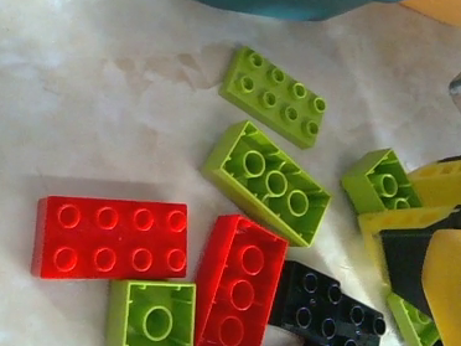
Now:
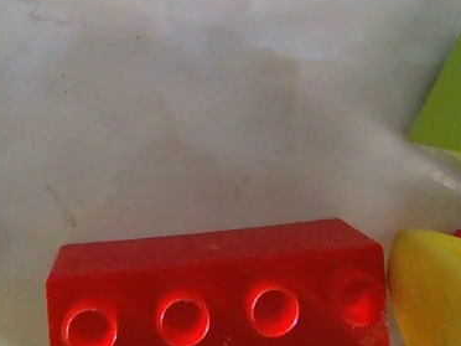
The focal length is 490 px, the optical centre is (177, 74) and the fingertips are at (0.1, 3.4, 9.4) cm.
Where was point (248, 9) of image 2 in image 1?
[139, 104]
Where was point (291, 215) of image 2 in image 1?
[148, 199]
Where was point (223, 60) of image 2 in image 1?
[125, 124]
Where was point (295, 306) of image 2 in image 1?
[151, 219]
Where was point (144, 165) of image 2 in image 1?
[84, 165]
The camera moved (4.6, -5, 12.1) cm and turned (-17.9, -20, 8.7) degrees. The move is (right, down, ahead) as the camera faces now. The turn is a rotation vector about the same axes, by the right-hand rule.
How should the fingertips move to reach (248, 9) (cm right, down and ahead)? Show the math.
Same point in image 1: (139, 104)
Lens distortion: small
Without the rotation = (139, 104) rotated by (17.9, 20, -8.7) degrees = (309, -63)
Parallax in y = -63 − 9 = -72 px
Pixels from centre = -63 − 74 = -137 px
Depth = (focal length × move down − pixels from centre × move ahead) / parallax = (490 × (-5) − (-137) × 12.1) / (-72) = (-2450 − (-1657.7)) / (-72) = -792.3 / (-72) = 11.0 cm
Right of the camera = (x − centre x) × depth / focal length = (248 − 177) × 11.0 / 490 = 1.6 cm
Down from the camera = (y − centre y) × depth / focal length = (9 − 74) × 11.0 / 490 = -1.5 cm
Offset = (right, down, depth) − fingertips = (1.6, -1.5, 11.0) − (0.1, 3.4, 9.4) = (1.5, -4.9, 1.6) cm
Is that point where the fingertips would close? no
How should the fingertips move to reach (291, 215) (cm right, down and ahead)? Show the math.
Same point in image 1: (148, 199)
Lens distortion: small
Without the rotation = (148, 199) rotated by (17.9, 20, -8.7) degrees = (330, 34)
Parallax in y = 34 − 215 = -181 px
Pixels from centre = 34 − 74 = -40 px
Depth = (focal length × move down − pixels from centre × move ahead) / parallax = (490 × (-5) − (-40) × 12.1) / (-181) = (-2450 − (-484)) / (-181) = -1966 / (-181) = 10.9 cm
Right of the camera = (x − centre x) × depth / focal length = (291 − 177) × 10.9 / 490 = 2.5 cm
Down from the camera = (y − centre y) × depth / focal length = (215 − 74) × 10.9 / 490 = 3.1 cm
Offset = (right, down, depth) − fingertips = (2.5, 3.1, 10.9) − (0.1, 3.4, 9.4) = (2.4, -0.3, 1.5) cm
Is that point where the fingertips would close? no
